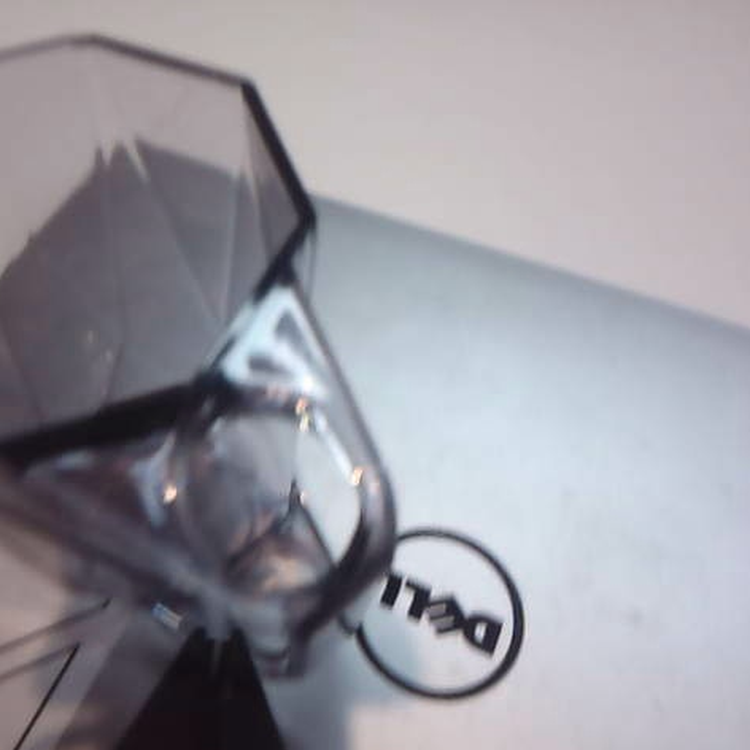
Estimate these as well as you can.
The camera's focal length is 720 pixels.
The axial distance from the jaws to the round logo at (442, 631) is 0.052m.
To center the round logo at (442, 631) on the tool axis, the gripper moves 0.044m to the right and 0.057m down.
